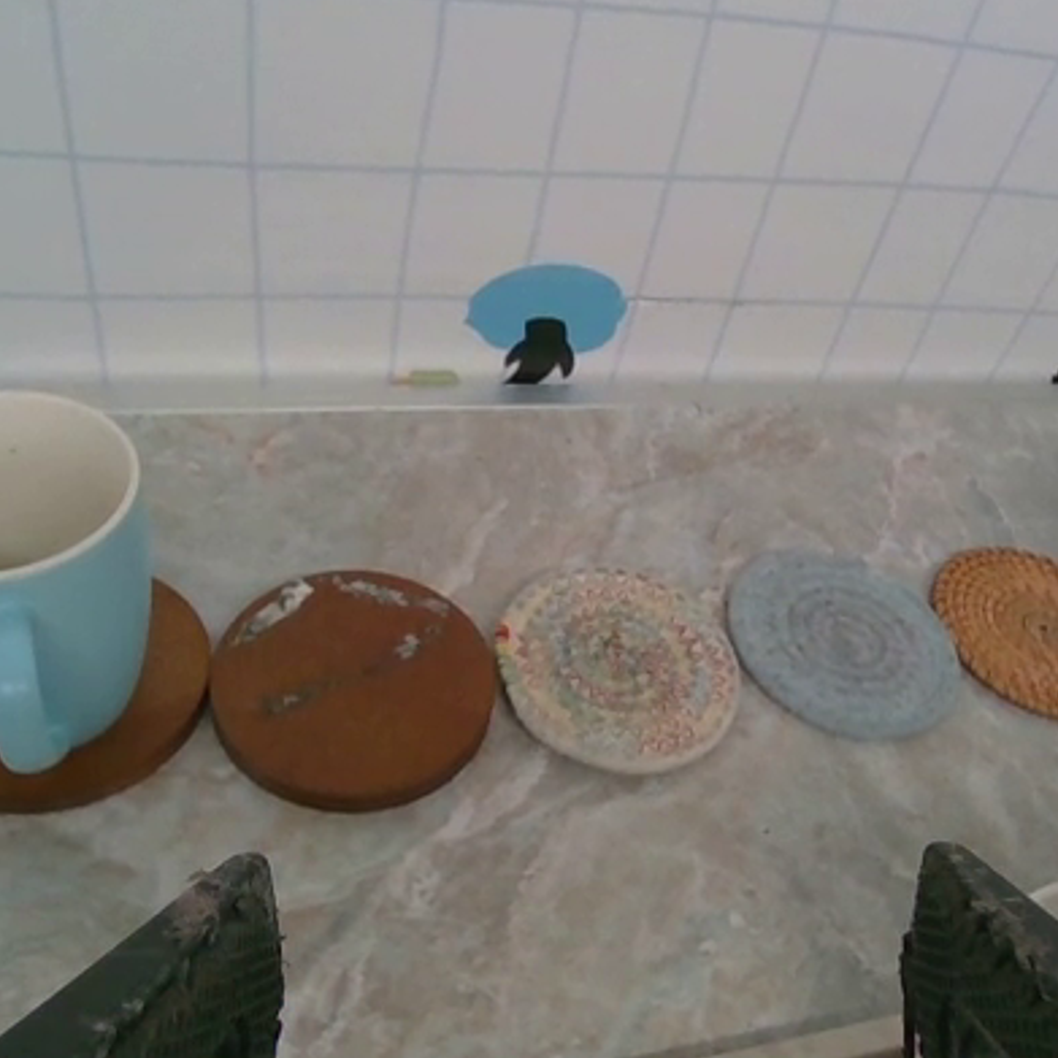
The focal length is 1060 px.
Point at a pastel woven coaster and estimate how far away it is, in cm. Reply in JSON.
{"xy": [618, 669], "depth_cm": 44.5}
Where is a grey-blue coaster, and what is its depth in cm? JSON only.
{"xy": [845, 648], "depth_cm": 47.7}
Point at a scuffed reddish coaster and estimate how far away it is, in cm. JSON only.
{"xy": [353, 691], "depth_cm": 40.6}
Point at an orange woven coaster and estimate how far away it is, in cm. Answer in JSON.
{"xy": [1040, 634], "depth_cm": 51.0}
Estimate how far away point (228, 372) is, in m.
0.57
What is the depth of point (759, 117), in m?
0.54
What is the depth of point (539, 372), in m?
0.62
